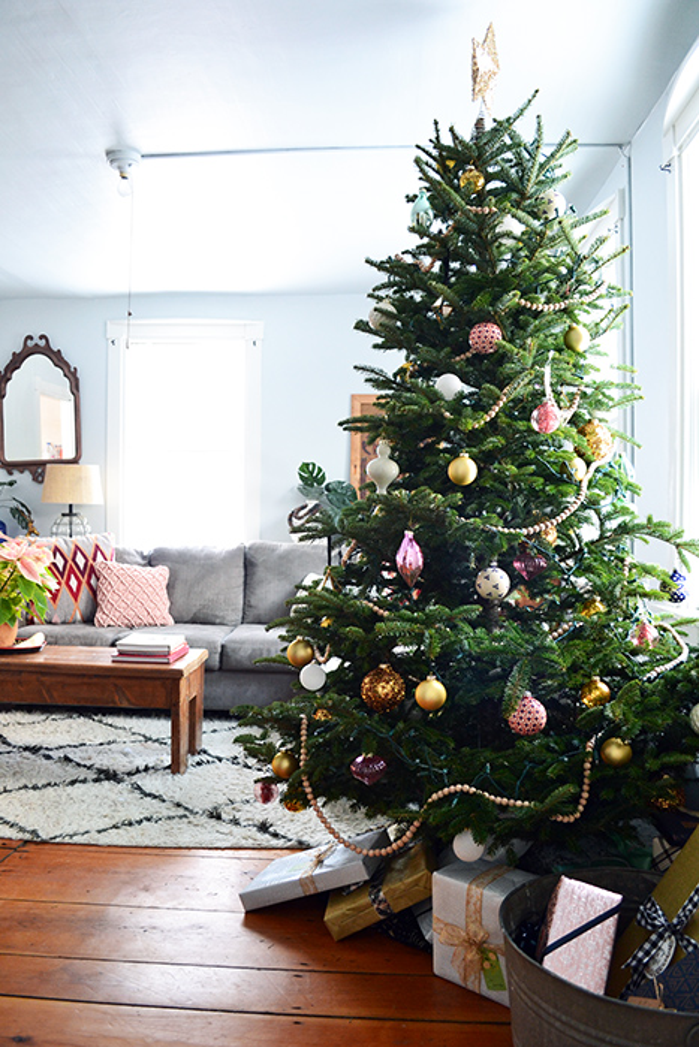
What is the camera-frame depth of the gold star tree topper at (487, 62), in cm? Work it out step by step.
Edges: (489, 24), (488, 112)
Real size across the line of sight ≈ 23.4 cm
Size in pixels = √((489 - 488)² + (112 - 24)²) = 88 px
Focal length ≈ 770 px
Distance = focal length × real size / size in pixels = 770 × 23.4 / 88 = 204.8 cm
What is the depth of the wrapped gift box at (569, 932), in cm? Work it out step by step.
Edges: (588, 883), (569, 981)
Real size across the line of sight ≈ 17.2 cm
Size in pixels = √((588 - 569)² + (981 - 883)²) = 100 px
Distance = focal length × real size / size in pixels = 770 × 17.2 / 100 = 132.4 cm
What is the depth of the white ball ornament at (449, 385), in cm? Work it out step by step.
Edges: (440, 375), (456, 396)
Real size across the line of sight ≈ 5.9 cm
Size in pixels = √((456 - 440)² + (396 - 375)²) = 26 px
Distance = focal length × real size / size in pixels = 770 × 5.9 / 26 = 174.7 cm
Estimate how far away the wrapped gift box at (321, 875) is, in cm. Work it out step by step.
Edges: (240, 900), (382, 860)
Real size across the line of sight ≈ 36.5 cm
Size in pixels = √((382 - 240)² + (900 - 860)²) = 148 px
Distance = focal length × real size / size in pixels = 770 × 36.5 / 148 = 189.9 cm
